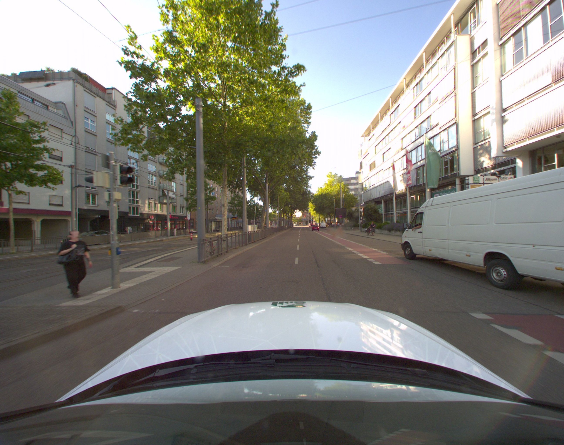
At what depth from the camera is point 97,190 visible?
30809mm

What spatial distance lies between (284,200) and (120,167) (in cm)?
4490

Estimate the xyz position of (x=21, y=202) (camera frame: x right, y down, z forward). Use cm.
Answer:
(-2789, -195, 2226)

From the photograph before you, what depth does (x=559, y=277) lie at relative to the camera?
386cm

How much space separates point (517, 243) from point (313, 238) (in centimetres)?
1811

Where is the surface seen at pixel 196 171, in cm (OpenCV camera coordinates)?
(-432, -238, 1015)

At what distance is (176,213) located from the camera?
168ft

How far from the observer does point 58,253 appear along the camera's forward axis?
15.8ft

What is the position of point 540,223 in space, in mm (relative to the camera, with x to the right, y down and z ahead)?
(4997, 44, 4142)

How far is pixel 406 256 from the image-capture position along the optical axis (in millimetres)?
9518

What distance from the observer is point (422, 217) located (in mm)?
8259

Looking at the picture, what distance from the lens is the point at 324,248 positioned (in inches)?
495

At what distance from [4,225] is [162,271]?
127 feet

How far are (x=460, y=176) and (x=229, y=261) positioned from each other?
2924 centimetres

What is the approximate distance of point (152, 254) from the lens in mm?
12088

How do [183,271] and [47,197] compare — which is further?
[47,197]

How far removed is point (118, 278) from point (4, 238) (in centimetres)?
3922

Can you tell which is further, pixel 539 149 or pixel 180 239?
pixel 180 239

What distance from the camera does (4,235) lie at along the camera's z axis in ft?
90.4

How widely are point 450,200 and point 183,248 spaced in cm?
1398

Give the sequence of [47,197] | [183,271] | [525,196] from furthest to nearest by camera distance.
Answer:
[47,197]
[183,271]
[525,196]

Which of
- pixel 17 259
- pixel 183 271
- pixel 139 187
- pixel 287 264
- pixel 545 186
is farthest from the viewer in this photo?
pixel 139 187

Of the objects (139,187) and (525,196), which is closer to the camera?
(525,196)
